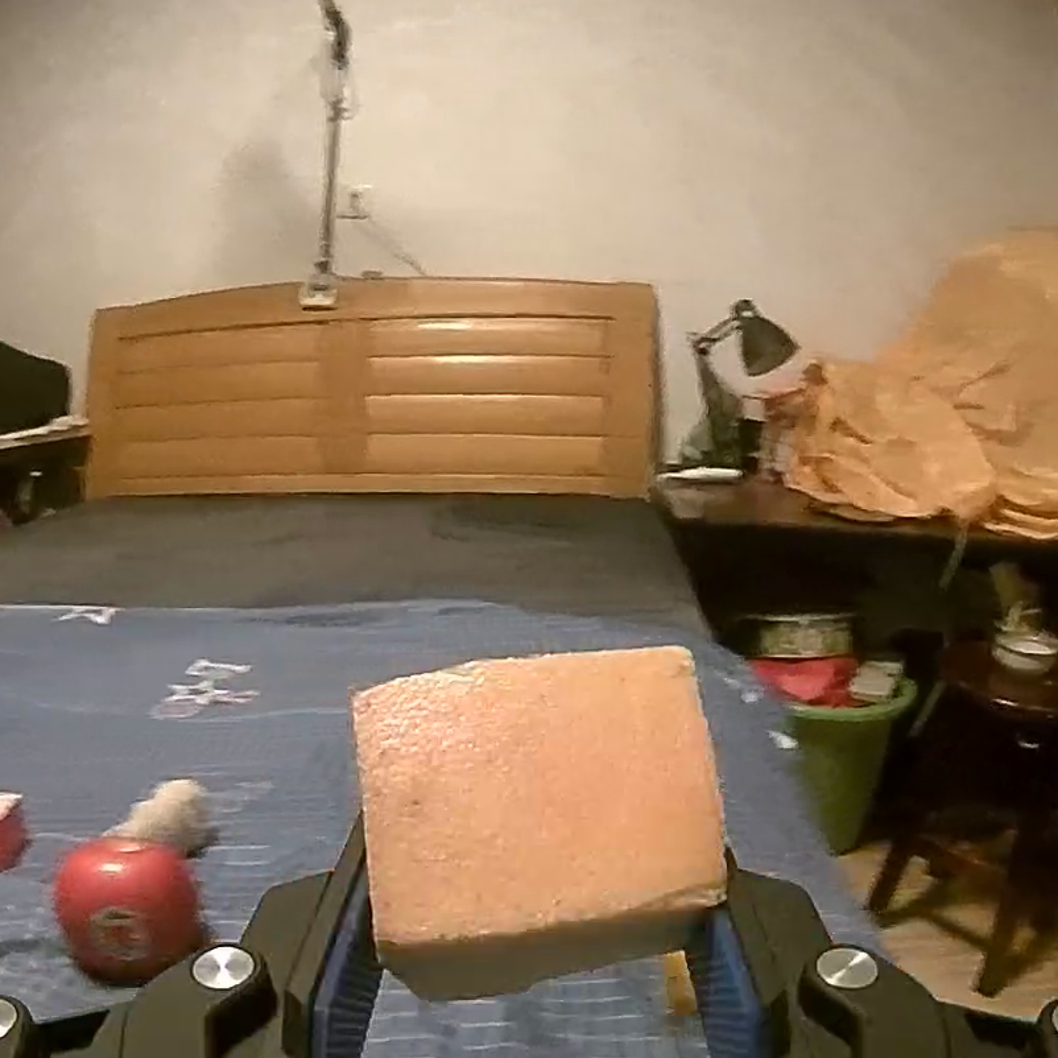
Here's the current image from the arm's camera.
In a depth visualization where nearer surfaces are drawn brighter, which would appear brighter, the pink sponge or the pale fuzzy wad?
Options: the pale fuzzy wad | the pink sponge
the pink sponge
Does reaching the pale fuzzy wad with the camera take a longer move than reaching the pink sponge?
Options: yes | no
yes
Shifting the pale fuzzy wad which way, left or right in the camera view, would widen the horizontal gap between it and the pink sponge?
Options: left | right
left
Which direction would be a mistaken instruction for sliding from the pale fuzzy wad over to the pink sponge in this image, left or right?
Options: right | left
left
